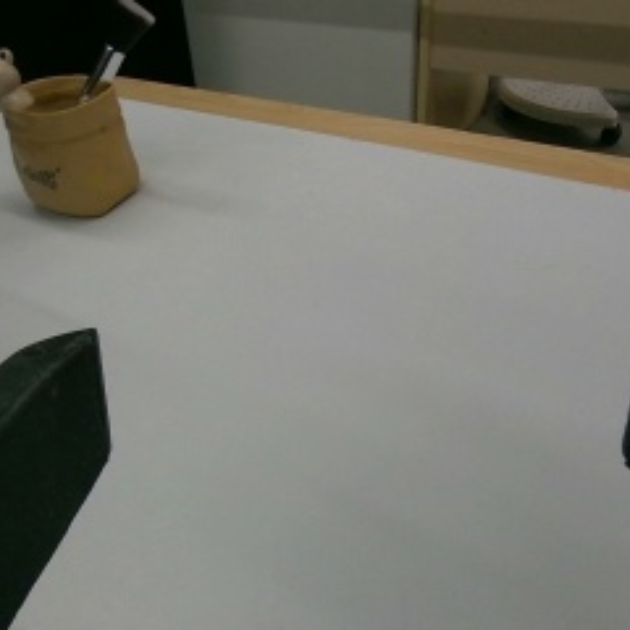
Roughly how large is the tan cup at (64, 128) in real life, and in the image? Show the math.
Actual size ≈ 10.6 cm
Edges: (49, 79), (91, 217)
Size in the image = √((91 - 49)² + (217 - 79)²) = 144 px
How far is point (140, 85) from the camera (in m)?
0.677
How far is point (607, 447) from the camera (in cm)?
23.0
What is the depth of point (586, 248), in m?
0.335
